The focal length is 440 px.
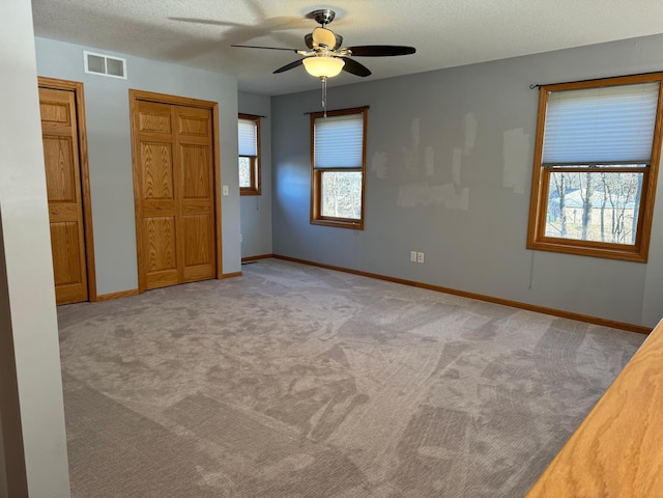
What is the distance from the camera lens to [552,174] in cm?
434

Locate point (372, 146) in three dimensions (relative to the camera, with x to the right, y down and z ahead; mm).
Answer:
(532, -1326, 5695)

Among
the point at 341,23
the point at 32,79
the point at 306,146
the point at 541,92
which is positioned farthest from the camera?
the point at 306,146

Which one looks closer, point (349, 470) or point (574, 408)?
point (349, 470)

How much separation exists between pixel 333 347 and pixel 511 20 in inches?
115

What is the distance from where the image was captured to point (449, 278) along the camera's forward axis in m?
5.17

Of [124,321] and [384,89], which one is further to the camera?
[384,89]

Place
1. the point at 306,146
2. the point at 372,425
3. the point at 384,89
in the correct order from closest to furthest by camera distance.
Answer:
the point at 372,425, the point at 384,89, the point at 306,146

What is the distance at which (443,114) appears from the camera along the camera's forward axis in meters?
4.99

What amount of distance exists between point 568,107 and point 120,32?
4150 millimetres

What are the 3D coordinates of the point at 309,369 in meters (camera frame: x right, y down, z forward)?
(-0.15, 0.84, 3.04)

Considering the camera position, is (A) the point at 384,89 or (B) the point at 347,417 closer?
(B) the point at 347,417

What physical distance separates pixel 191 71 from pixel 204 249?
213 cm

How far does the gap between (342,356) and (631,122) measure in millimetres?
3226

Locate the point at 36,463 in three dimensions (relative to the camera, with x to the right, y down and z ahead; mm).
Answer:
(-939, 681, 1396)

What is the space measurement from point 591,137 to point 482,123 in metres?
1.07

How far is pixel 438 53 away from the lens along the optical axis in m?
4.37

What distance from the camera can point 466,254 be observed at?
498 centimetres

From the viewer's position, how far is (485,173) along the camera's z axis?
4.73 meters

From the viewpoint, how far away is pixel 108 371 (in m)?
2.98

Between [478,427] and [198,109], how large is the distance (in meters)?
4.61

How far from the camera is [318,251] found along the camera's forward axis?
6590 mm

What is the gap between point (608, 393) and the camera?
2.83 ft
